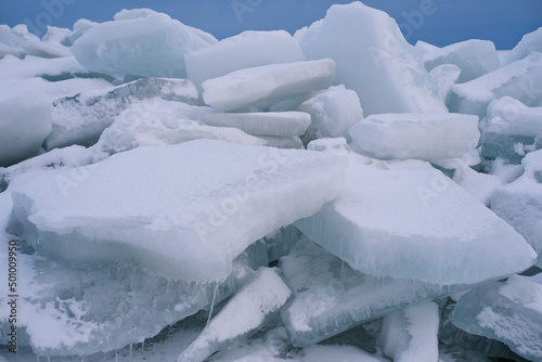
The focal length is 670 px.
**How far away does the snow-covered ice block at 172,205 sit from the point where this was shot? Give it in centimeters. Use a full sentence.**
The snow-covered ice block at 172,205 has a depth from the camera of 295 centimetres.

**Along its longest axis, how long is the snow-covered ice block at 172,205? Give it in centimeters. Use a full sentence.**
Lengthwise, the snow-covered ice block at 172,205 comes in at around 150 centimetres.

